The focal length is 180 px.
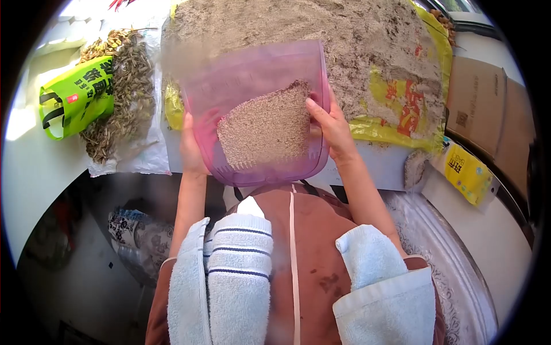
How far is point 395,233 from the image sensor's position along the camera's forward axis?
27.3cm

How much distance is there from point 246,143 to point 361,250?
0.294 meters

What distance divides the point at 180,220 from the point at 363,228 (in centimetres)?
30.7

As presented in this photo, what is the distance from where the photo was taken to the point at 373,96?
0.421 m

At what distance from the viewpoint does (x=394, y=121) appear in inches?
17.93

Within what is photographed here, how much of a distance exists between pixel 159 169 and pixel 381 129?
2.419ft

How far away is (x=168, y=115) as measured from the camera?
39.2 centimetres

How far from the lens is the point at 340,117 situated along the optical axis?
0.255 metres

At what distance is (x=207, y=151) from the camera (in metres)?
0.331

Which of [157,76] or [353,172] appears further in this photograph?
[157,76]

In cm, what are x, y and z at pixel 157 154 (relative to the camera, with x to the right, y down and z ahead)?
(-36.1, -8.8, 47.0)

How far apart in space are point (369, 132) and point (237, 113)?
392 millimetres

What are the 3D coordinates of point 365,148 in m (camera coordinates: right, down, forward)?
(0.306, -0.110, 0.506)

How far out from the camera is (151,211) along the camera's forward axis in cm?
114.6

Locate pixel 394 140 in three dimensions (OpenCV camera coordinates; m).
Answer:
(0.419, -0.143, 0.484)

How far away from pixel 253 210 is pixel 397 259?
0.175 metres

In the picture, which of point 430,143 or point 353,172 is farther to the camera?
point 430,143

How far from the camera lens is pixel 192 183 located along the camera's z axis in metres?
0.305

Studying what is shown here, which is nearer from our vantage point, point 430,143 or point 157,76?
point 157,76

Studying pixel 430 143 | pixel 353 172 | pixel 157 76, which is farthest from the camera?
pixel 430 143

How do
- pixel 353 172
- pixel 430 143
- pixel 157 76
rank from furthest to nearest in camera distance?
1. pixel 430 143
2. pixel 157 76
3. pixel 353 172

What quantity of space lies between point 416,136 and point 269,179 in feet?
1.926

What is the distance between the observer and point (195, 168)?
0.294 meters
